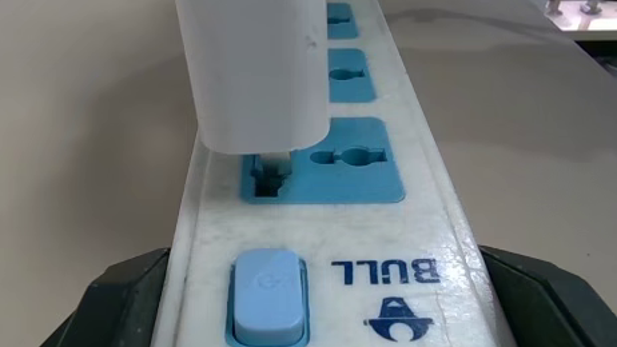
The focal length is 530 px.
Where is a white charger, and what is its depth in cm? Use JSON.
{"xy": [247, 28], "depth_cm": 7.5}
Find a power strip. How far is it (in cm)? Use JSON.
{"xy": [350, 308], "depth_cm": 8.4}
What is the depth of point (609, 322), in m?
0.07
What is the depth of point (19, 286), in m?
0.13
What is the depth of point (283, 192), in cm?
10.5
